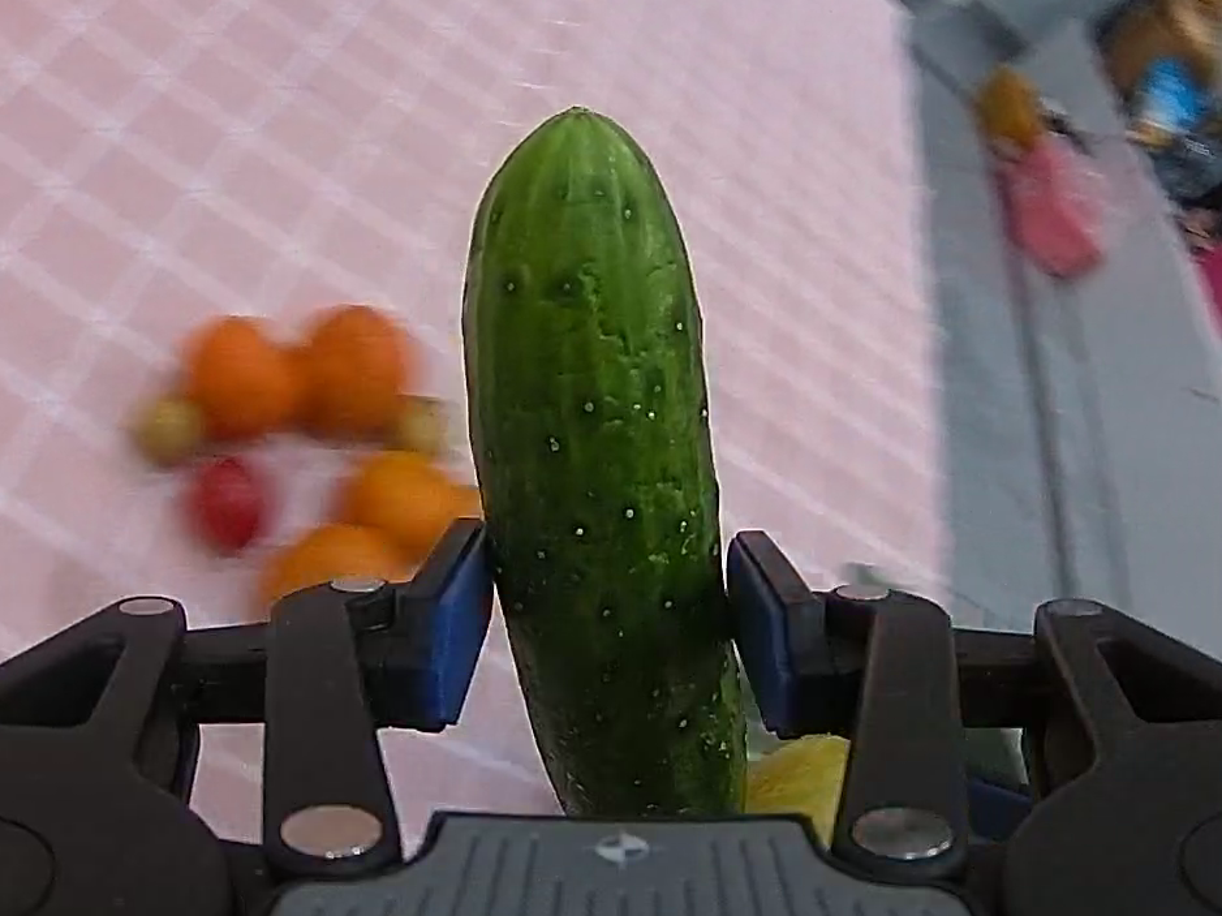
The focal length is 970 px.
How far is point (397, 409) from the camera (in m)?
0.327
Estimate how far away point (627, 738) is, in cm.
13.2
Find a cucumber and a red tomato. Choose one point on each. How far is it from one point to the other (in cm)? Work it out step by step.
Cucumber: pixel (582, 321), depth: about 11.9 cm
Red tomato: pixel (227, 497), depth: about 27.8 cm
Difference across the image: about 12.9 cm
Depth difference = 27.8 - 11.9 = 15.9 cm
Distance = sqrt(difference across the image^2 + depth difference^2) = sqrt(12.9^2 + 15.9^2) = 20.5 cm
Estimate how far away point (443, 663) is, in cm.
10.6
